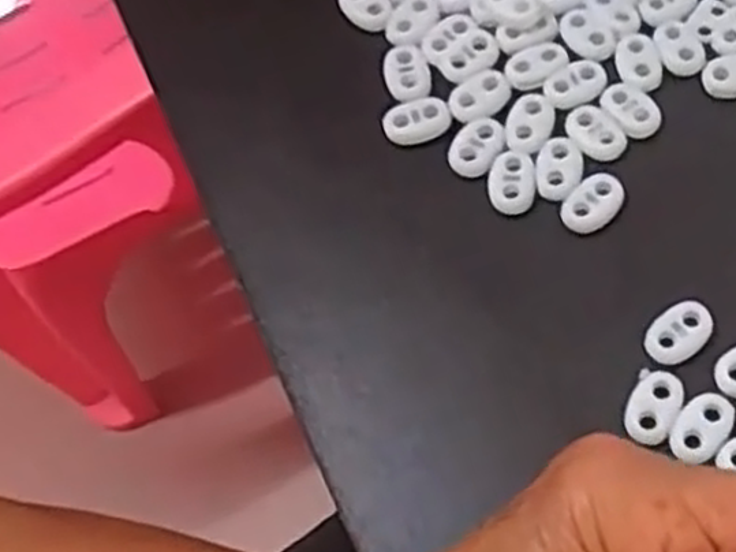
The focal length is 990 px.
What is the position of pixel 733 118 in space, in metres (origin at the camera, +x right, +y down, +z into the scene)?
(0.123, -0.054, 0.319)

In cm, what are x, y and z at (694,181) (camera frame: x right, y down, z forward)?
(10.7, -3.2, 31.3)

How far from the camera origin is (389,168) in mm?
344

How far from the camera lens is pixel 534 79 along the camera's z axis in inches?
13.37

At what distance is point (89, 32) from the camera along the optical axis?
109.2 cm

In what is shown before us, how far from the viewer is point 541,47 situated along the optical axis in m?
0.343

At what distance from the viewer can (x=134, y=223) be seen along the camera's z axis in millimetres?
916

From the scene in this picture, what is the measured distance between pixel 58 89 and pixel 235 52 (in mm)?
730

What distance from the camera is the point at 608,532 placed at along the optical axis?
0.654 feet

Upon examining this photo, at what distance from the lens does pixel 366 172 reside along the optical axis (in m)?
0.345

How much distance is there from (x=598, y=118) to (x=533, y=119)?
0.073 ft

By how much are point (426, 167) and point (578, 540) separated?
0.556ft

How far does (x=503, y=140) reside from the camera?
0.332 m

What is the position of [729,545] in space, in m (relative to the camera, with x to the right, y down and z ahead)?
(0.077, 0.058, 0.201)

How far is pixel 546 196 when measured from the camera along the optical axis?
324 mm
